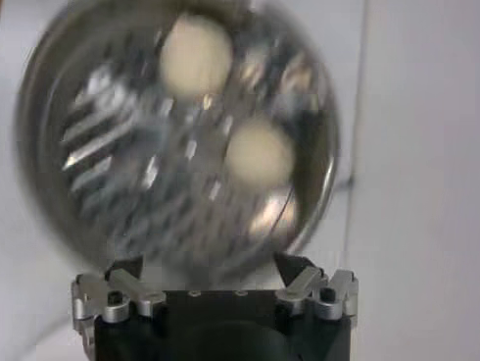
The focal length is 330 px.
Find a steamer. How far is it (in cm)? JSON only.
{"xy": [55, 197], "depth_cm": 30.5}
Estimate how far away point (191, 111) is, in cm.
35.6
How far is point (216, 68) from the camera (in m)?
0.35
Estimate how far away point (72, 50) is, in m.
0.31
